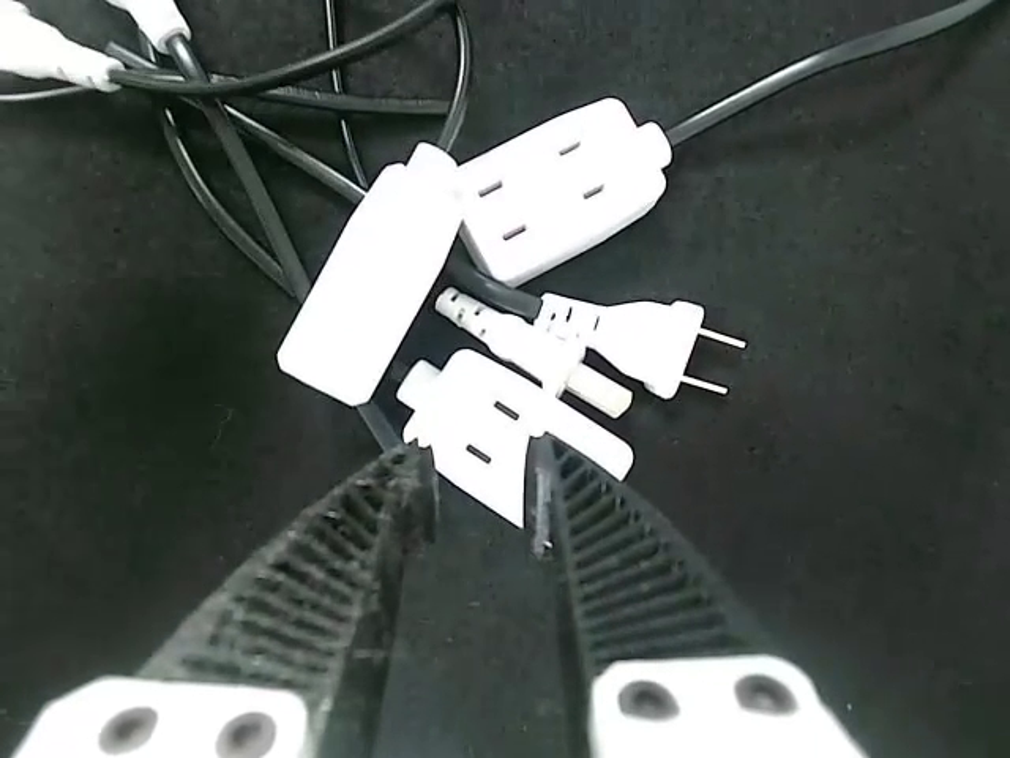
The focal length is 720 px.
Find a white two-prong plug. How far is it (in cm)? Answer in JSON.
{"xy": [633, 340], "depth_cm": 17.1}
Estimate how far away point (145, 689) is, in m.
0.08
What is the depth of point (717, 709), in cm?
7.4
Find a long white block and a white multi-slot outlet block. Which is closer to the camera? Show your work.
Long white block: at (370, 269), depth ~ 14.6 cm
White multi-slot outlet block: at (561, 190), depth ~ 17.0 cm
Comparison: 14.6 < 17.0
Closer to the camera: long white block
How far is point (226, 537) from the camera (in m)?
0.18
